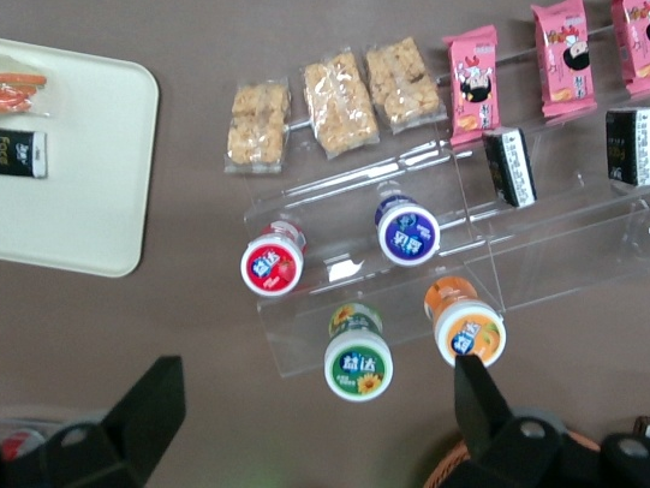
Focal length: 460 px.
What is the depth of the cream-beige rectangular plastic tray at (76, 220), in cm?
57.6
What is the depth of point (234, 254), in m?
0.591
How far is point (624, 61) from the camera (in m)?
0.519
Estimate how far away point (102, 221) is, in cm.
57.9
